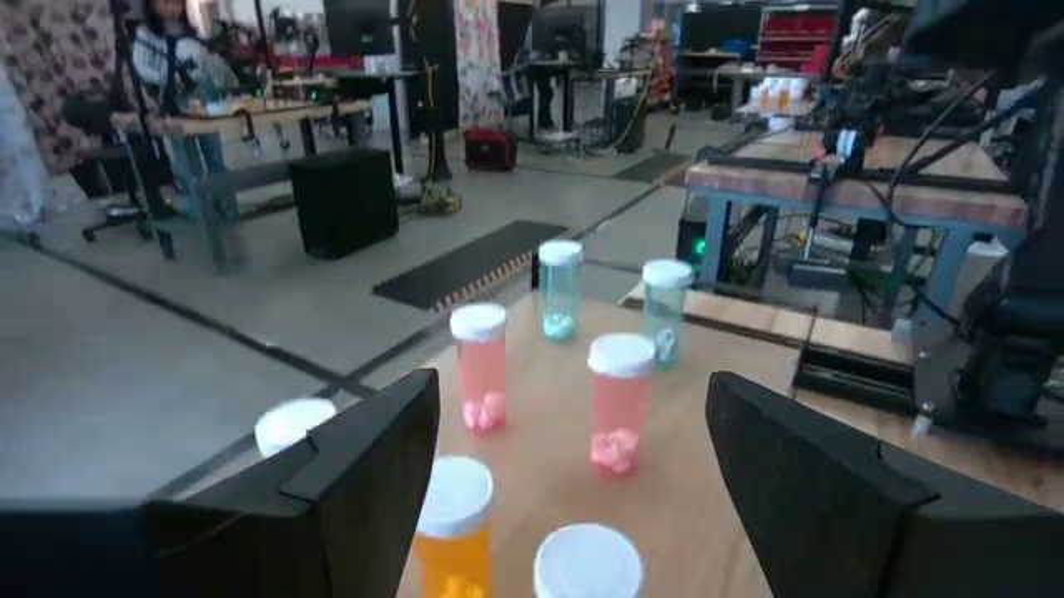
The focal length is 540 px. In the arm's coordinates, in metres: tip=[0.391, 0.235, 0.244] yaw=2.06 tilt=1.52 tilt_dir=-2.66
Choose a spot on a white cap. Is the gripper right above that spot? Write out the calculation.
White cap: pixel (586, 562)
Spot straight below the gripper: (581, 577)
Offset right in the image ≈ 0.001 m
Offset up in the image ≈ 0.005 m
Image right, in the arm's axes = (cos(yaw), sin(yaw)) = (cos(2.06), sin(2.06)) = (-0.470, 0.883)
Image up, in the arm's axes = (-sin(yaw), cos(yaw)) = (-0.883, -0.470)
Move = offset right × image right + offset up × image up = 0.001 × (-0.470, 0.883) + 0.005 × (-0.883, -0.470) = (-0.005, -0.001) m
Target = tip + move = (0.391, 0.235) + (-0.005, -0.001) = (0.386, 0.234) m
Length of the move = √((-0.005)² + (-0.001)²) = 0.005 m
Lined up (within 0.02 m)? 0.005 < 0.02, so yes
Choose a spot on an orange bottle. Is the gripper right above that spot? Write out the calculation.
Orange bottle: pixel (451, 524)
Spot straight below the gripper: (581, 577)
Offset right in the image ≈ -0.034 m
Offset up in the image ≈ 0.018 m
Image right, in the arm's axes = (cos(yaw), sin(yaw)) = (cos(2.06), sin(2.06)) = (-0.470, 0.883)
Image up, in the arm's axes = (-sin(yaw), cos(yaw)) = (-0.883, -0.470)
Move = offset right × image right + offset up × image up = -0.034 × (-0.470, 0.883) + 0.018 × (-0.883, -0.470) = (0.000, -0.038) m
Target = tip + move = (0.391, 0.235) + (0.000, -0.038) = (0.391, 0.197) m
Length of the move = √(0.000² + (-0.038)²) = 0.038 m
Lined up (within 0.02 m)? 0.038 ≥ 0.02, so no
